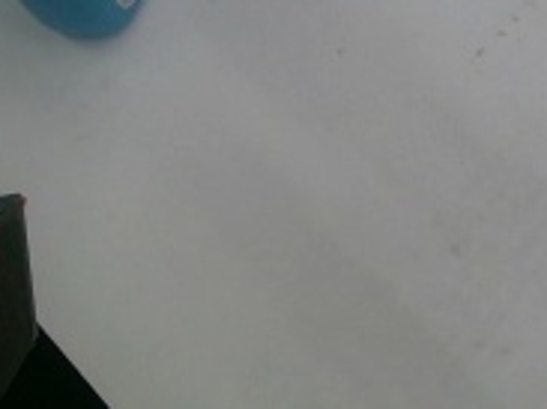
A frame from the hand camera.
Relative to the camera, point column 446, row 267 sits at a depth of 26.4 centimeters.
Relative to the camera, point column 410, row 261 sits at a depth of 26.6 centimeters.
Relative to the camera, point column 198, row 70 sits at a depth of 28.0 centimeters.
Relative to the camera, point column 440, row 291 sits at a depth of 26.3 centimeters.
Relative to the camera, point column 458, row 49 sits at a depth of 27.1 centimeters.
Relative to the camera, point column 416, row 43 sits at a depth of 27.3 centimeters.
